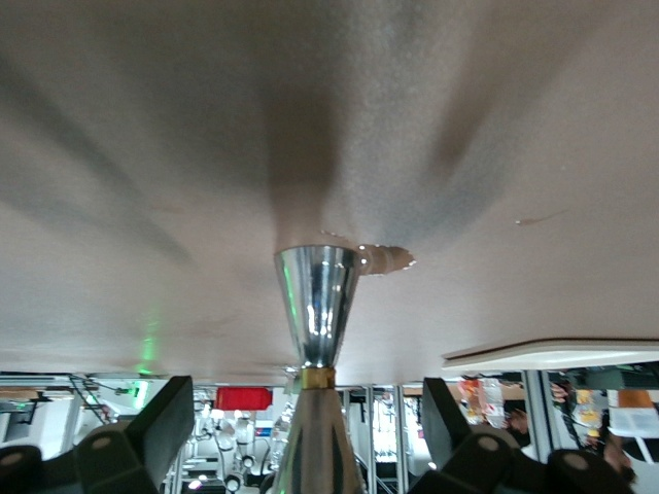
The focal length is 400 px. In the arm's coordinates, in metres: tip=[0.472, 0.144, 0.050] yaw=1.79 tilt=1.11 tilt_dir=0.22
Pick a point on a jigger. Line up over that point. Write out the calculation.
Jigger: at (316, 308)
Spot straight below the gripper: (307, 388)
Error right in the picture: about 0.004 m
Error up in the picture: about 0.014 m
Picture right, in the arm's axes = (cos(yaw), sin(yaw)) = (cos(1.79), sin(1.79)) = (-0.217, 0.976)
Picture up, in the arm's axes = (-sin(yaw), cos(yaw)) = (-0.976, -0.217)
Move = error right * picture right + error up * picture up = 0.004 * (-0.217, 0.976) + 0.014 * (-0.976, -0.217) = (-0.015, 0.001) m
Goal = tip + move = (0.472, 0.144) + (-0.015, 0.001) = (0.457, 0.145) m
Distance to move = sqrt((-0.015)^2 + 0.001^2) = 0.015 m
Lined up to begin with (within 0.02 m)? 0.015 < 0.02, so yes
